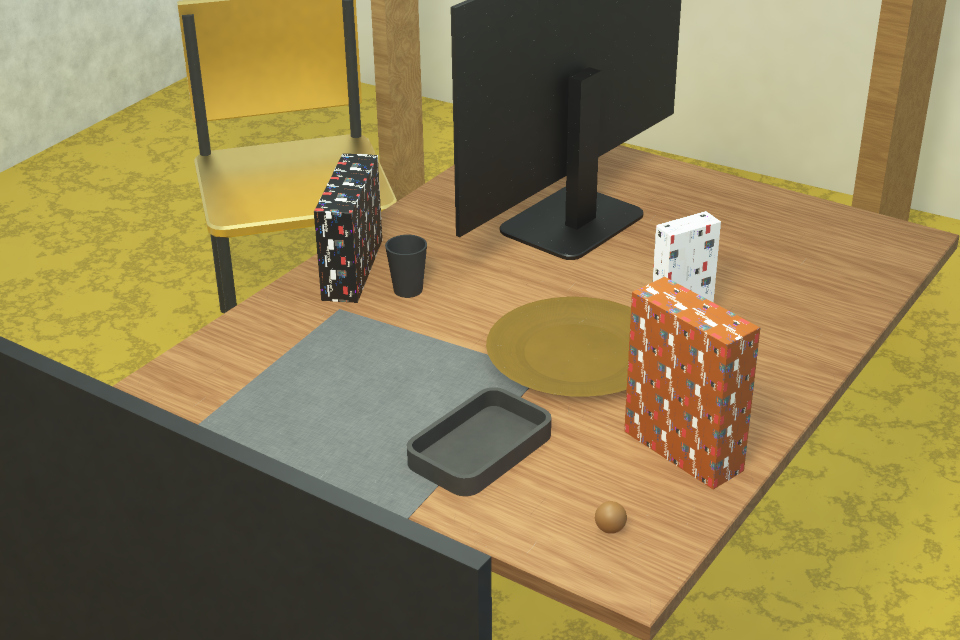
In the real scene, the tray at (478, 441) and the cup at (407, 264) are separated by thirty-nine centimetres, point to point.
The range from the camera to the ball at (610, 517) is one hundred seventy-one centimetres.
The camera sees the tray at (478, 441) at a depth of one hundred eighty-eight centimetres.
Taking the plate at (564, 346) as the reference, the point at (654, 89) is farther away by thirty-nine centimetres.
